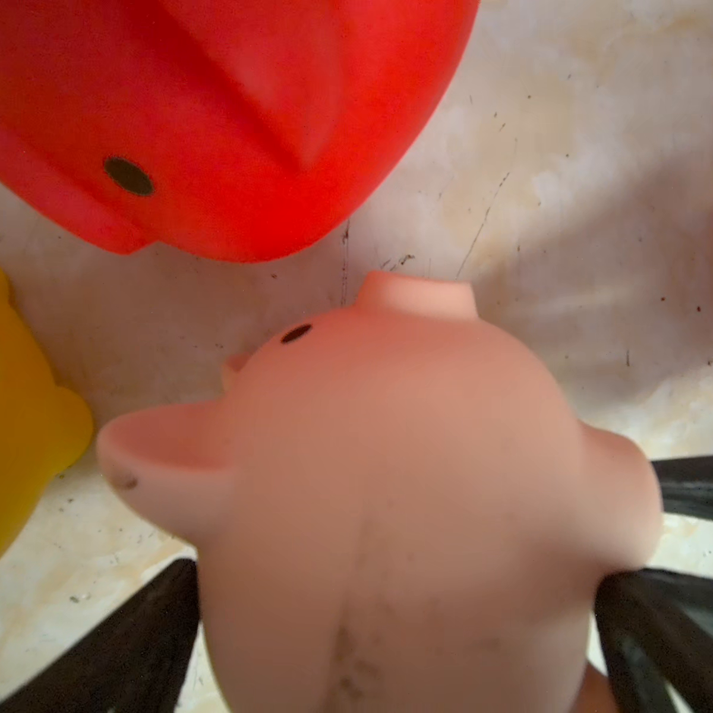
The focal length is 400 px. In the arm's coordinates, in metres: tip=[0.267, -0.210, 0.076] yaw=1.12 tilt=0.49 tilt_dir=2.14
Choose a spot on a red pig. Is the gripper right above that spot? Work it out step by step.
Red pig: at (206, 127)
Where the gripper would land: (392, 579)
Error right in the image: about -0.035 m
Error up in the image: about 0.083 m
Image right, in the arm's axes = (cos(yaw), sin(yaw)) = (cos(1.12), sin(1.12)) = (0.436, 0.900)
Image up, in the arm's axes = (-sin(yaw), cos(yaw)) = (-0.900, 0.436)
Move = error right * image right + error up * image up = -0.035 * (0.436, 0.900) + 0.083 * (-0.900, 0.436) = (-0.090, 0.005) m
Goal = tip + move = (0.267, -0.210) + (-0.090, 0.005) = (0.177, -0.205) m
Distance to move = sqrt((-0.090)^2 + 0.005^2) = 0.090 m
Lined up (within 0.02 m)? 0.090 >= 0.02, so no
